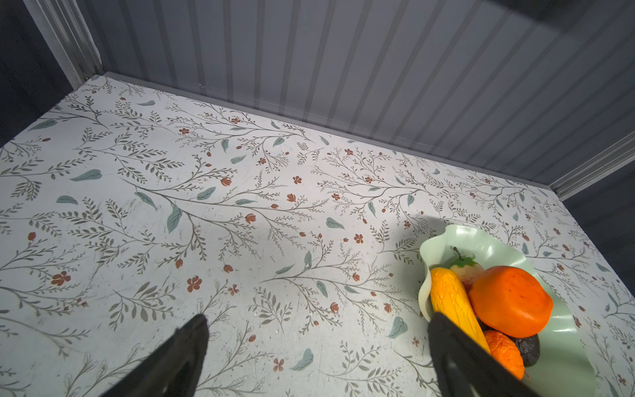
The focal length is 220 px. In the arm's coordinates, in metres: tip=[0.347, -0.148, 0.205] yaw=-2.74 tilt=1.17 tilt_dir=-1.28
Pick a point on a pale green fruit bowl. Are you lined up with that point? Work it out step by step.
Pale green fruit bowl: at (561, 375)
Spot straight below the gripper: (269, 369)
Offset right in the image: about 0.344 m
Offset up in the image: about -0.006 m
Image right, in the arm's axes = (cos(yaw), sin(yaw)) = (cos(-2.74), sin(-2.74)) = (-0.920, -0.391)
Image up, in the arm's axes = (-sin(yaw), cos(yaw)) = (0.391, -0.920)
Move = offset right * image right + offset up * image up = 0.344 * (-0.920, -0.391) + (-0.006) * (0.391, -0.920) = (-0.319, -0.129) m
Target = tip + move = (0.347, -0.148) + (-0.319, -0.129) = (0.028, -0.277) m
Length of the move = sqrt((-0.319)^2 + (-0.129)^2) = 0.344 m
Lined up (within 0.02 m)? 0.344 >= 0.02, so no
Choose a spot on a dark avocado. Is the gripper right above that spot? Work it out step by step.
Dark avocado: at (528, 345)
Spot straight below the gripper: (269, 369)
Offset right in the image: about 0.315 m
Offset up in the image: about 0.023 m
Image right, in the arm's axes = (cos(yaw), sin(yaw)) = (cos(-2.74), sin(-2.74)) = (-0.920, -0.391)
Image up, in the arm's axes = (-sin(yaw), cos(yaw)) = (0.391, -0.920)
Move = offset right * image right + offset up * image up = 0.315 * (-0.920, -0.391) + 0.023 * (0.391, -0.920) = (-0.281, -0.144) m
Target = tip + move = (0.347, -0.148) + (-0.281, -0.144) = (0.066, -0.292) m
Length of the move = sqrt((-0.281)^2 + (-0.144)^2) = 0.316 m
Lined up (within 0.02 m)? 0.316 >= 0.02, so no
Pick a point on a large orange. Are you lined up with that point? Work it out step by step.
Large orange: at (512, 303)
Spot straight below the gripper: (269, 369)
Offset right in the image: about 0.250 m
Offset up in the image: about 0.050 m
Image right, in the arm's axes = (cos(yaw), sin(yaw)) = (cos(-2.74), sin(-2.74)) = (-0.920, -0.391)
Image up, in the arm's axes = (-sin(yaw), cos(yaw)) = (0.391, -0.920)
Move = offset right * image right + offset up * image up = 0.250 * (-0.920, -0.391) + 0.050 * (0.391, -0.920) = (-0.210, -0.144) m
Target = tip + move = (0.347, -0.148) + (-0.210, -0.144) = (0.137, -0.292) m
Length of the move = sqrt((-0.210)^2 + (-0.144)^2) = 0.255 m
Lined up (within 0.02 m)? 0.255 >= 0.02, so no
